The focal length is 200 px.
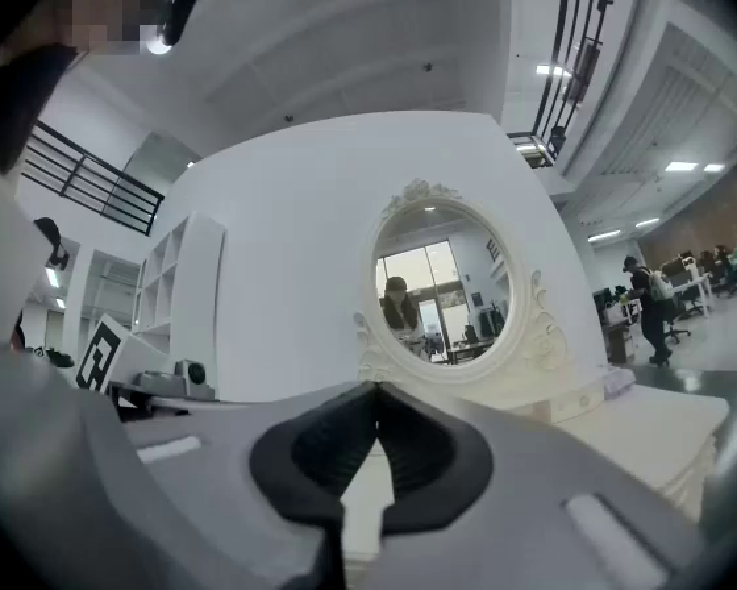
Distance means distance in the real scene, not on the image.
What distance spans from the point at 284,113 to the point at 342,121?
11.216ft

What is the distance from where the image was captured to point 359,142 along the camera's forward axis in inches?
35.62

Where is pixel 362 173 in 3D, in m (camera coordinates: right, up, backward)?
(-0.032, 0.573, -0.840)

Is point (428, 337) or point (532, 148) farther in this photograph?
point (532, 148)

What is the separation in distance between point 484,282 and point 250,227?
1.208m

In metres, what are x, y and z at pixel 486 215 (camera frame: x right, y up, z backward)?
(0.402, 0.271, -0.582)

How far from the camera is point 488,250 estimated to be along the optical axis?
1.974 ft

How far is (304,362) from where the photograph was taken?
73.0cm

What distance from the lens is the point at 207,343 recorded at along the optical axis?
93.5cm

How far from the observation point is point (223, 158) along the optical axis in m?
1.491

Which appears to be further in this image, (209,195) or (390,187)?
(209,195)

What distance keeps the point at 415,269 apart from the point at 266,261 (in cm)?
71.3

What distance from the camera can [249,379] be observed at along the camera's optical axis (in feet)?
2.712

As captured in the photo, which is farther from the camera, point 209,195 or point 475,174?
point 209,195

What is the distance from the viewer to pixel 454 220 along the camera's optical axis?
65.6cm

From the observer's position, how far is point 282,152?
44.68 inches

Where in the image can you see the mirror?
(440, 283)

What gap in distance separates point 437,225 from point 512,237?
26.5cm
